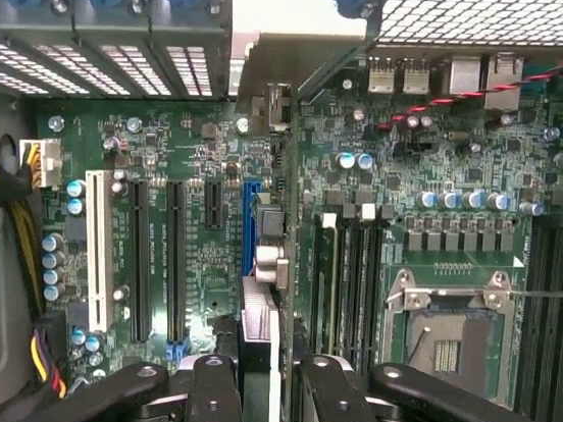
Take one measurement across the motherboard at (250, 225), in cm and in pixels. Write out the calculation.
Physical size ≈ 27.3 cm
Edge pixels: (43, 212), (530, 244)
Size in pixels = √((530 − 43)² + (244 − 212)²) = 488 px
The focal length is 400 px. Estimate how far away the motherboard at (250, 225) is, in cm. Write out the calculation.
Depth = focal length × physical size / size in pixels = 400 × 27.3 / 488 = 22.4 cm
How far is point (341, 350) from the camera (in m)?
0.23
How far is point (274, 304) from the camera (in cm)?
13.6
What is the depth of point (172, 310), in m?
0.22
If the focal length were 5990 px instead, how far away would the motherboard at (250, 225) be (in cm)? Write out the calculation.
Depth = focal length × physical size / size in pixels = 5990 × 27.3 / 488 = 335.1 cm
